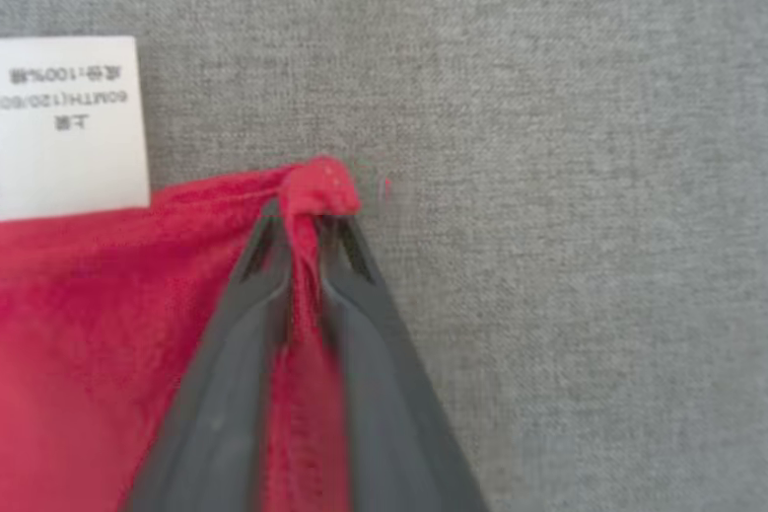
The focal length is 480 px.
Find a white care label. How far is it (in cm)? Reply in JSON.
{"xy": [66, 143], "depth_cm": 9.6}
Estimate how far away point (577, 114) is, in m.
0.097
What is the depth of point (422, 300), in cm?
9.6
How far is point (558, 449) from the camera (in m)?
0.096
